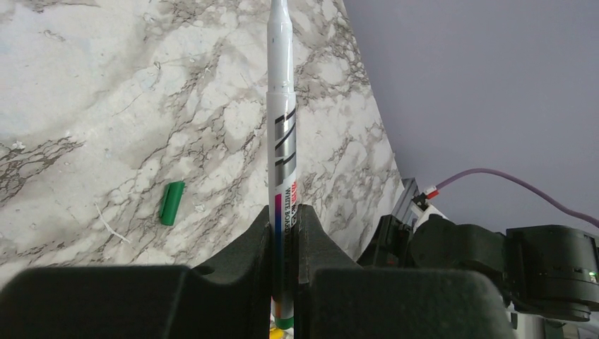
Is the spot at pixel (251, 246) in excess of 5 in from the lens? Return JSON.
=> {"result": false}
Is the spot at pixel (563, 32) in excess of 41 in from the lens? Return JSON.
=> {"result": false}
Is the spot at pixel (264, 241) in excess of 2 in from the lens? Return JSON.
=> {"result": true}
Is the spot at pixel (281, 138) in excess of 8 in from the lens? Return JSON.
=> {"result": false}
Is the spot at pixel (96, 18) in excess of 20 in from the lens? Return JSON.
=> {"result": false}
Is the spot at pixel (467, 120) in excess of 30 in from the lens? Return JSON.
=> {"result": false}
